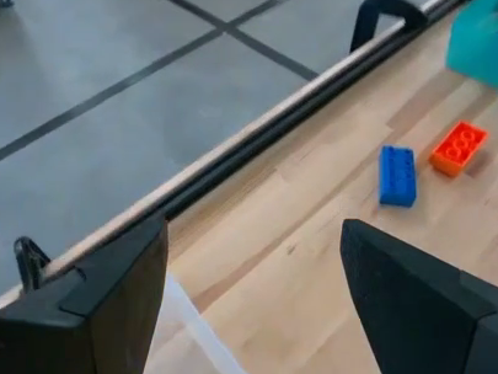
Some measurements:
Operator: Is the blue brick at <396, 160> to your left, gripper-wise?
1) Yes
2) No
Robot: 2
Operator: Camera view: the red-orange block left or right of the gripper?
1) right
2) left
Robot: 1
Operator: Tell me the distance from the viewpoint to the blue brick at <396, 160>.
1) 67.4 centimetres
2) 24.9 centimetres
3) 110.9 centimetres
4) 41.0 centimetres
Robot: 4
